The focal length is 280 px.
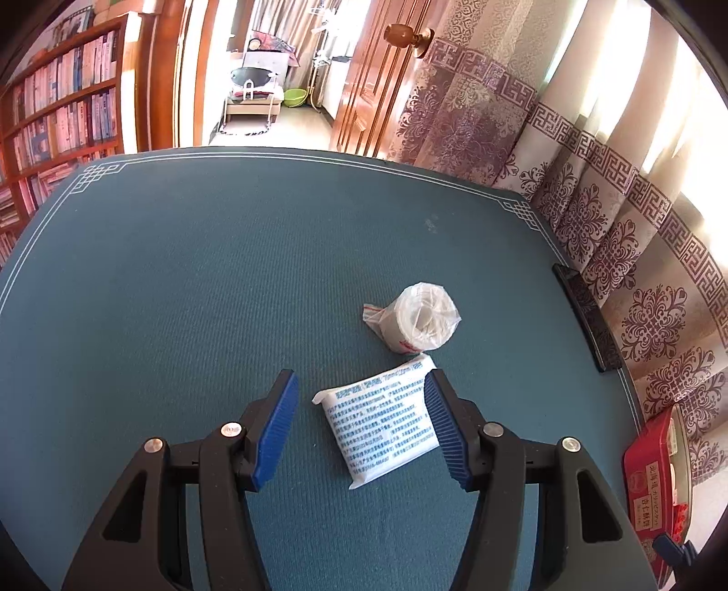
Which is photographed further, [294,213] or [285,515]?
[294,213]

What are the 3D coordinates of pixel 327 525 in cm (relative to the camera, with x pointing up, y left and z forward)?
(-11.2, 1.7, 10.9)

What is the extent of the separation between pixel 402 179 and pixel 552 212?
0.955ft

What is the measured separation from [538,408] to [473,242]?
191mm

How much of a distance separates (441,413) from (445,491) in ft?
0.272

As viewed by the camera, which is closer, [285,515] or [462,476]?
[462,476]

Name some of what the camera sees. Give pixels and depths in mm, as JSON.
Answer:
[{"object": "wooden door", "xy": [364, 77], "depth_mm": 694}]

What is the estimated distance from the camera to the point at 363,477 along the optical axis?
0.384 feet

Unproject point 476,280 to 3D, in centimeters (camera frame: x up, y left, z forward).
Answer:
(2.3, -11.3, 25.3)

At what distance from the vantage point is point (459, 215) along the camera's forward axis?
0.323 meters

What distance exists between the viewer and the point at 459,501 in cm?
13.0

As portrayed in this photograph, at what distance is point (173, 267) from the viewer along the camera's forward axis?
0.171m

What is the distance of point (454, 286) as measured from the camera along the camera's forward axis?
0.239m

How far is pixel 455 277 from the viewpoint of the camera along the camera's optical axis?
0.246 meters

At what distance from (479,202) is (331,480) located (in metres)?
0.396

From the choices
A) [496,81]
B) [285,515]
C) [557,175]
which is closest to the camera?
[285,515]

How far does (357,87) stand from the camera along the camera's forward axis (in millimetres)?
761

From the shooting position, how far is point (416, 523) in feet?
0.386
